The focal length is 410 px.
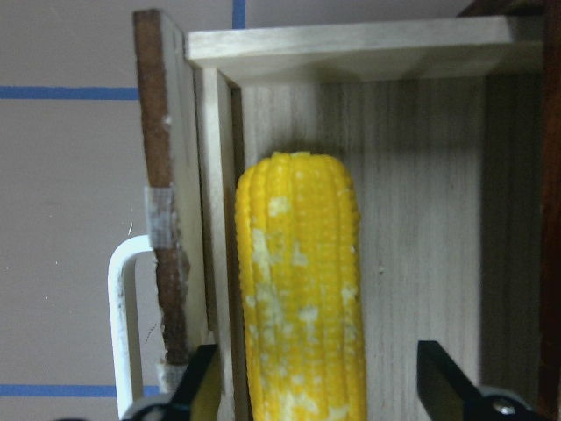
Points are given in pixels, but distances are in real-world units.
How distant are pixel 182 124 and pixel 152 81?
19mm

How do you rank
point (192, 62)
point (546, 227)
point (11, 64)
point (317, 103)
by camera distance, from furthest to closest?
point (11, 64)
point (317, 103)
point (192, 62)
point (546, 227)

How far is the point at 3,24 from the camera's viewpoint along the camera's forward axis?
31.5 cm

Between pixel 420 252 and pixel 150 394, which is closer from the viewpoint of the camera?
pixel 420 252

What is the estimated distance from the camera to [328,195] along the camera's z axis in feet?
0.523

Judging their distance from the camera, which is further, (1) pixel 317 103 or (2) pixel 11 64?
(2) pixel 11 64

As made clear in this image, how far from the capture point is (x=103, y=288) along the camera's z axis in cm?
33.0

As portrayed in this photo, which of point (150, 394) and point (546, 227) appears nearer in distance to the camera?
point (546, 227)

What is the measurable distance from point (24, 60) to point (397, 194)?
0.997 feet

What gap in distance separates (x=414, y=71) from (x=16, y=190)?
31.0 cm

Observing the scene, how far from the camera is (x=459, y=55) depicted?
6.33 inches

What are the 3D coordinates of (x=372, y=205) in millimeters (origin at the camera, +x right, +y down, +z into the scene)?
(45, -3, 207)

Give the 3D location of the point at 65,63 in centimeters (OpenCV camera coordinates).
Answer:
(-17.1, -11.7, 31.8)

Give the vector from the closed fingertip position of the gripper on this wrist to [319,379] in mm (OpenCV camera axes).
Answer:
(2, 9, 0)

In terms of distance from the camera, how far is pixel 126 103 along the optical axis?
32.1cm

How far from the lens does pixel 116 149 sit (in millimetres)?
323

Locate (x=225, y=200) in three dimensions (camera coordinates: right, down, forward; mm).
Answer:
(-24, -5, 170)

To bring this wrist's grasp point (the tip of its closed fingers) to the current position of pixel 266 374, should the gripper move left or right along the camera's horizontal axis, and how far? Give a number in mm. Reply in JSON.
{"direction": "left", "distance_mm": 19}

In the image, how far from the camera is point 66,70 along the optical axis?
1.045 ft

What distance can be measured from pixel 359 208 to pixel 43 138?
0.262 metres

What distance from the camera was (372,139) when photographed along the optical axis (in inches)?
7.98

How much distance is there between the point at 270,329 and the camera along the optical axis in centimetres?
16.0

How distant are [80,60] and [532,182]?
324mm

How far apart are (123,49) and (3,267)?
200 millimetres

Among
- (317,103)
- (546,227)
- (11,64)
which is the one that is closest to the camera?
(546,227)

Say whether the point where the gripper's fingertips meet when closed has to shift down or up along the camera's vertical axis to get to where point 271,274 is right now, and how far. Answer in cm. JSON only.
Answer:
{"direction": "up", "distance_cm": 3.3}

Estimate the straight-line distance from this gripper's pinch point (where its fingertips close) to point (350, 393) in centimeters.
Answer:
2.0
